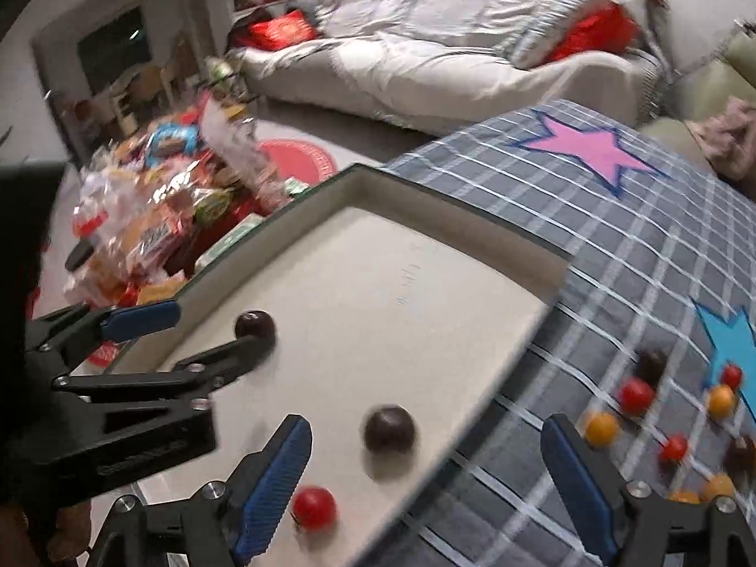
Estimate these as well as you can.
If you stood in front of the camera looking at it, would the pink star seen at (596, 147) be on your right?
Answer:
no
Which way would a fan aimed from the small red fruit seen at (314, 508) at the pink star seen at (596, 147) push the air, right or left as seen by the camera?
Answer:
right
Which of the pink star seen at (596, 147) or the small red fruit seen at (314, 508) could a straight wire from the camera reach only using the longer length?
Answer:
the pink star
Would a camera move just long enough to touch the pink star seen at (596, 147) be too short to touch the small red fruit seen at (314, 508)?
Answer:
no
